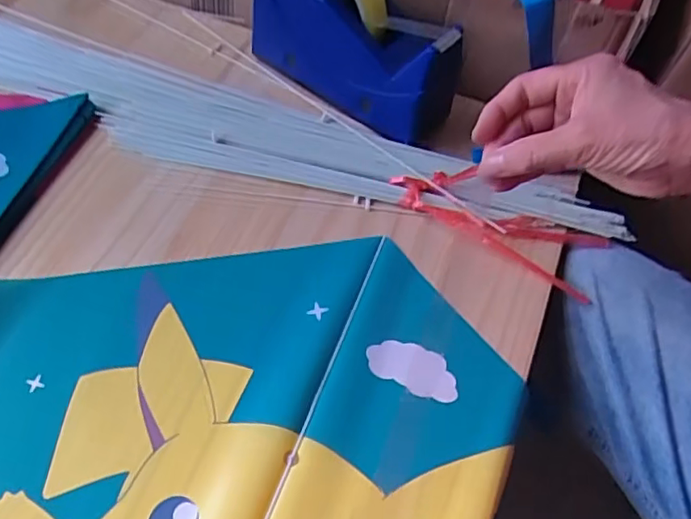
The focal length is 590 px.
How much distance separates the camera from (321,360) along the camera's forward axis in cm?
44.4

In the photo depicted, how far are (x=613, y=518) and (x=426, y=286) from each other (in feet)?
2.165

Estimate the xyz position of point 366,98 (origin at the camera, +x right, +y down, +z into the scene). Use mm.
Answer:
(18, -149, 575)

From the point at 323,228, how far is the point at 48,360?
0.842ft

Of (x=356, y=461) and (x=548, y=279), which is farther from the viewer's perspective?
(x=548, y=279)

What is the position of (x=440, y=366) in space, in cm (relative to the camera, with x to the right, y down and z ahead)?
(7.1, 8.2, 44.9)

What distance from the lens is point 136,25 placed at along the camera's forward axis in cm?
68.8

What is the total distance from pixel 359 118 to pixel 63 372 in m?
0.361

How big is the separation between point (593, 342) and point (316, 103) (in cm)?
34.0

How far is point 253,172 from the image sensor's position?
54.2cm

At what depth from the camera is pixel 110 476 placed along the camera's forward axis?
0.371 metres

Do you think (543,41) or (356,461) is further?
(543,41)

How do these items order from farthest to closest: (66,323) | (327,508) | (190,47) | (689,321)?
1. (190,47)
2. (689,321)
3. (66,323)
4. (327,508)

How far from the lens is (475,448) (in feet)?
1.368

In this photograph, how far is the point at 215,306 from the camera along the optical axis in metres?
0.452

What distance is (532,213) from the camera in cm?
53.3

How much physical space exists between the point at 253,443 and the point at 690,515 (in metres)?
0.320

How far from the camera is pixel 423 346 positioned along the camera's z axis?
45.9 cm

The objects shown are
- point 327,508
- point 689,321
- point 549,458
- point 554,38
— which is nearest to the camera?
point 327,508

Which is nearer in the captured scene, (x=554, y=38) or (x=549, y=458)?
(x=554, y=38)

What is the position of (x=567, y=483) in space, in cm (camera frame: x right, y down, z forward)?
(34.1, 34.8, 91.9)

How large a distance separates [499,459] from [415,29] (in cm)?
36.9

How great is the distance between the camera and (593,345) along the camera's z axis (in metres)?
0.504
